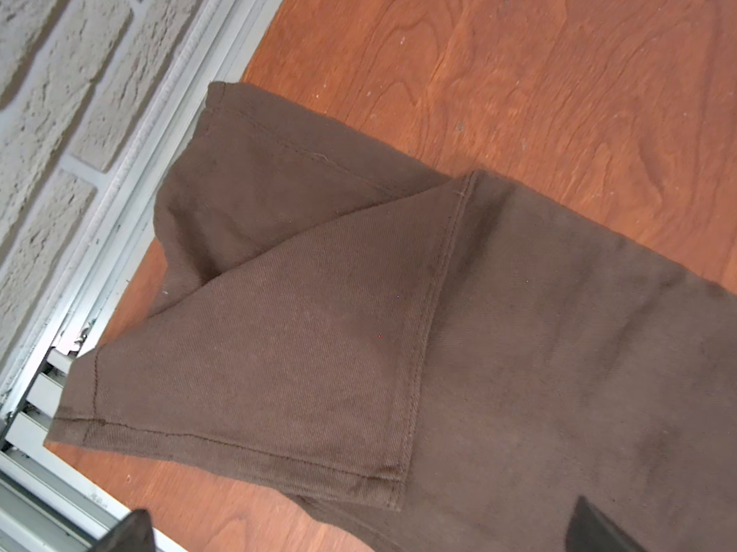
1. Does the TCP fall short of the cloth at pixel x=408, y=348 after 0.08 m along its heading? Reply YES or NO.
YES
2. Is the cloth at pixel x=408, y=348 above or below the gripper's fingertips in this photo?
above
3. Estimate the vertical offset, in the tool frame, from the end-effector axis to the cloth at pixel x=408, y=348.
0.064 m down
